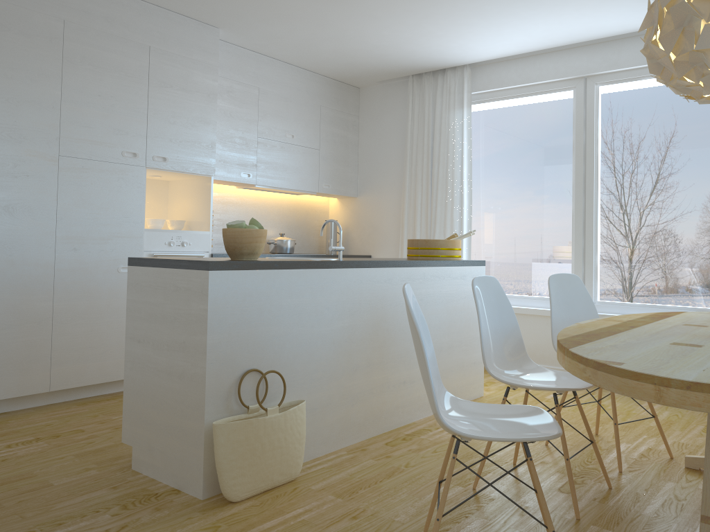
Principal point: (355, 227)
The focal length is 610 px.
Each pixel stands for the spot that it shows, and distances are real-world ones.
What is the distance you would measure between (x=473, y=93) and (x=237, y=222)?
350cm

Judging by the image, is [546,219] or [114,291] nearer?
[114,291]

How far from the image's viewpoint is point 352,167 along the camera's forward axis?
635cm

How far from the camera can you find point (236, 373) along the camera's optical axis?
2.57 metres

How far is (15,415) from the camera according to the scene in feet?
11.7

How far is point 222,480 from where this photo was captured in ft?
7.80

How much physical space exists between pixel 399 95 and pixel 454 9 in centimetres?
187

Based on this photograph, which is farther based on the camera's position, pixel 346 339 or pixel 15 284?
pixel 15 284

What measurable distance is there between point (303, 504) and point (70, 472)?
3.58 ft

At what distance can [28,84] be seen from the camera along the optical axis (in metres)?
3.66

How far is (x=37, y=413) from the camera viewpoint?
11.9ft

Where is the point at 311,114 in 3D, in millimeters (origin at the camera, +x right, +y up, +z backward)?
(-415, 1080, -5875)

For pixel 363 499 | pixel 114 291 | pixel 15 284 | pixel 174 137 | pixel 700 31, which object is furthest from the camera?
pixel 174 137

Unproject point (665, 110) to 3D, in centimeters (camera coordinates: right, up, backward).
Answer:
(236, 89, -467)

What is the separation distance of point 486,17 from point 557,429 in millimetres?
3347

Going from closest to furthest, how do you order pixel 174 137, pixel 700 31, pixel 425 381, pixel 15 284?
pixel 425 381, pixel 700 31, pixel 15 284, pixel 174 137

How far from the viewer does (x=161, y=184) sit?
502cm

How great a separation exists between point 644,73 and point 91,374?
4548mm

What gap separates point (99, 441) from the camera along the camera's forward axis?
313 cm

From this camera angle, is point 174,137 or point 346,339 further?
point 174,137

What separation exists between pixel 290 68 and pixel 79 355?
3.10 metres

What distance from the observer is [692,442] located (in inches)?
131

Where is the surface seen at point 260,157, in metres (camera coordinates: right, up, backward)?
(-0.83, 0.61, -5.36)
